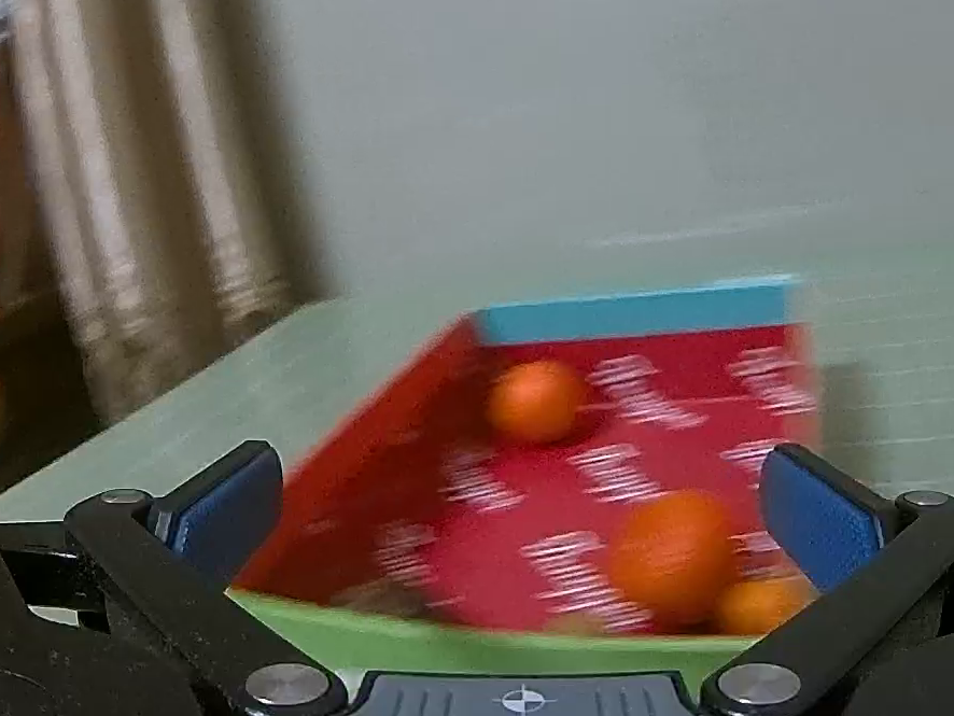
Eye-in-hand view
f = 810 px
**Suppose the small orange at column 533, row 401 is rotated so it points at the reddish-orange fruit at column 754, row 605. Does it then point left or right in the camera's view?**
right

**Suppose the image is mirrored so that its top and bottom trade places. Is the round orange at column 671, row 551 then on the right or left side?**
right

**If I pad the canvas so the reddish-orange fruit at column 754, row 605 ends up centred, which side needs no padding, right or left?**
left

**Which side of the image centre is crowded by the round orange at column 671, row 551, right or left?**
right

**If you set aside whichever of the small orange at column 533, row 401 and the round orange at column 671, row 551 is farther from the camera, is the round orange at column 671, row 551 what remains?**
yes

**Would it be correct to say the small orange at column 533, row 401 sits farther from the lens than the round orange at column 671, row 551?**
yes

